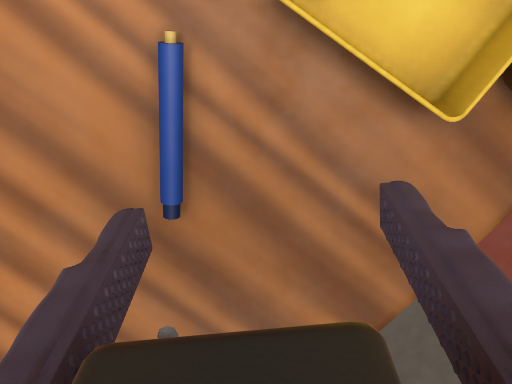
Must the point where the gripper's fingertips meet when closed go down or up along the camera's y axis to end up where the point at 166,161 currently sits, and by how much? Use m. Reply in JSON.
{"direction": "up", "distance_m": 0.029}

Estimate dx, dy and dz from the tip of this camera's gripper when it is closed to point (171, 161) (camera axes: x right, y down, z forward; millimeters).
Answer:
(-59, -29, 153)

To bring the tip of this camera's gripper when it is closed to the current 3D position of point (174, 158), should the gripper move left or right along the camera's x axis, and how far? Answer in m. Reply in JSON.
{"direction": "left", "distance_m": 0.057}

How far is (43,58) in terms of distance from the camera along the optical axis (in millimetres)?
311

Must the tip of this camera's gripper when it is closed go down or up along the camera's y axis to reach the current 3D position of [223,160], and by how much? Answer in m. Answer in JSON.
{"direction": "up", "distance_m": 0.031}

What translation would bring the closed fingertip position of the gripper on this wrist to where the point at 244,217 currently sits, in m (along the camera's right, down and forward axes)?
(-0.011, 0.010, 0.187)

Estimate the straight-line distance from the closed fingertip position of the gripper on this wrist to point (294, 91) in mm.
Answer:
170

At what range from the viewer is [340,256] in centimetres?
36.7

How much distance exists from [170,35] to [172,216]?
12.2 cm

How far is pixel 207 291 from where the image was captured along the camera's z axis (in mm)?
380

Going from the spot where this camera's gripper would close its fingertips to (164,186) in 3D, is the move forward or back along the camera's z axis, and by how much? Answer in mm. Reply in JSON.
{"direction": "forward", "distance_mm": 161}

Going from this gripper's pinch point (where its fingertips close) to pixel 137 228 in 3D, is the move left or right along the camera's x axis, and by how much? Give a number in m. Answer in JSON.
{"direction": "left", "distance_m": 0.041}

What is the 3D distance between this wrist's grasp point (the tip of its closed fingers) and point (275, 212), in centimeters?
18.5

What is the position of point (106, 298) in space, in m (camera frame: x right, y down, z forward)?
(-0.039, 0.028, 0.125)

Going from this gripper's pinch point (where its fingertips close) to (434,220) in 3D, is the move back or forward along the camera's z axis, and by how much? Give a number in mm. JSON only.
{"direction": "back", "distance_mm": 35}

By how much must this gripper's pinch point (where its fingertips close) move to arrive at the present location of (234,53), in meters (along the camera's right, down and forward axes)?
(-0.016, -0.098, 0.141)

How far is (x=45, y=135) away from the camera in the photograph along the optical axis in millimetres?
331

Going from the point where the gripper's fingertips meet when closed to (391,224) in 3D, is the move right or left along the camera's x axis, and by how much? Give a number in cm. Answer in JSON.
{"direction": "right", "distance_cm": 4.0}
